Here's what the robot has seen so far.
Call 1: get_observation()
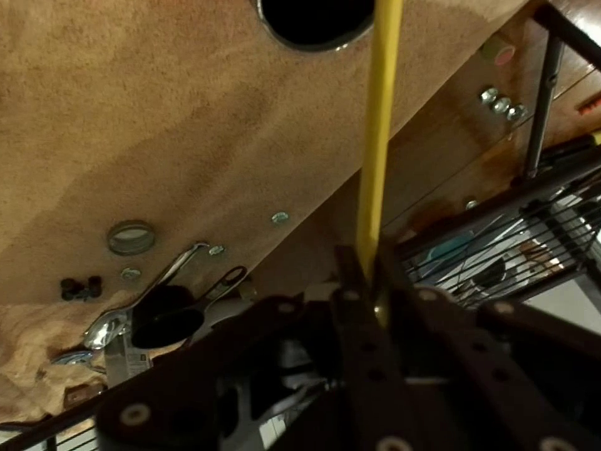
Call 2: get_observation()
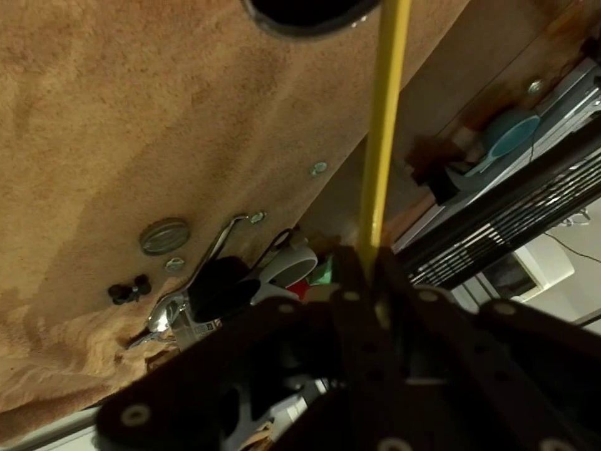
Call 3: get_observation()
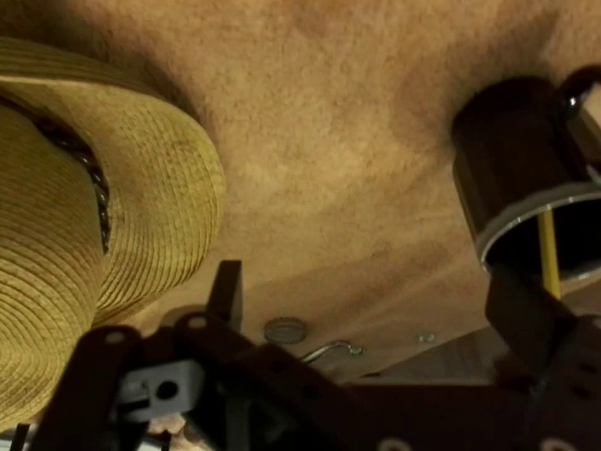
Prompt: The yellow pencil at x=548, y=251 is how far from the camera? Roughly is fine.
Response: 21 cm

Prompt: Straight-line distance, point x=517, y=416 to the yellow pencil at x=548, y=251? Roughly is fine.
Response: 14 cm

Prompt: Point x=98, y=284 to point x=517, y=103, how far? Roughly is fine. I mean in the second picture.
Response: 52 cm

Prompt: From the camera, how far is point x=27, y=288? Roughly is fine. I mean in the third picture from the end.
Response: 44 cm

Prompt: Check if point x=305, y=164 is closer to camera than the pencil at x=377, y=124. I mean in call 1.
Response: No

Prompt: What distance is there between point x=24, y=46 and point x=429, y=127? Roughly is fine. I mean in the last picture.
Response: 20 cm

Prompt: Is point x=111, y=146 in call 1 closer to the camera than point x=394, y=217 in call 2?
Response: Yes

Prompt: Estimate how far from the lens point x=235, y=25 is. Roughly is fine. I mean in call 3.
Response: 21 cm

